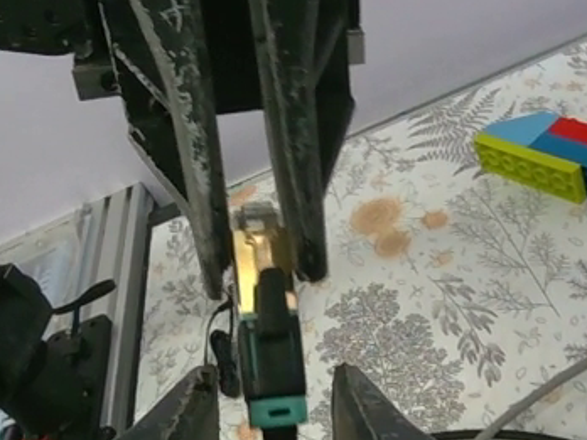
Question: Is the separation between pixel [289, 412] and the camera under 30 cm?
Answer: yes

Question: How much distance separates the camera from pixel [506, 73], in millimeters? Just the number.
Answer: 695

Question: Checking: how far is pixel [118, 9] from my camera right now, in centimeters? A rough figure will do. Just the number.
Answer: 18

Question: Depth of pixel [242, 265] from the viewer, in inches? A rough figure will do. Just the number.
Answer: 5

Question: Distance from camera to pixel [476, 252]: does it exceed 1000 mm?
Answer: no

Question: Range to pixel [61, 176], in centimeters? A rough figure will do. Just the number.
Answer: 83

